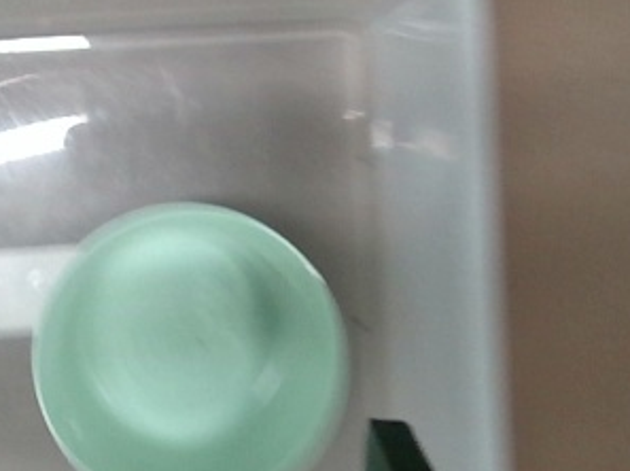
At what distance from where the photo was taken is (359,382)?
1.263ft

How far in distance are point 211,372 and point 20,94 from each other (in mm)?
150

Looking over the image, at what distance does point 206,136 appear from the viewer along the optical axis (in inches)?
14.13

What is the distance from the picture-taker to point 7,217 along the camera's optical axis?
0.346m

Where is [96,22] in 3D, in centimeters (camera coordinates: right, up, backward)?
(-9.2, 9.0, -33.3)

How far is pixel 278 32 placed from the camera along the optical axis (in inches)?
14.12

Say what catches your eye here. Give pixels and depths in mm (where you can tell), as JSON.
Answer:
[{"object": "bowl", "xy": [191, 357], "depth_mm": 369}, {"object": "clear bin", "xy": [433, 175]}]

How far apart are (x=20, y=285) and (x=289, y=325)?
121 millimetres

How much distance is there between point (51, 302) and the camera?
34.4 cm

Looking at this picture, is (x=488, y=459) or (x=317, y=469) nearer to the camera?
(x=488, y=459)

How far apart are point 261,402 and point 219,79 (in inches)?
5.72

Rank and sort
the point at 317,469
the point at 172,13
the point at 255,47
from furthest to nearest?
the point at 317,469, the point at 255,47, the point at 172,13

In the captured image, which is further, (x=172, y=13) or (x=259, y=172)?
(x=259, y=172)

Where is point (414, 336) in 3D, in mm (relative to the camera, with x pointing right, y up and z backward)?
(40, -41, -358)

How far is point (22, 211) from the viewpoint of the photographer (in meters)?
0.347

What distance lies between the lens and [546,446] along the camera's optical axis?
404mm

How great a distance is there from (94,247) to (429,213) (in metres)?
0.143

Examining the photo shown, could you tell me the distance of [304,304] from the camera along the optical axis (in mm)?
375
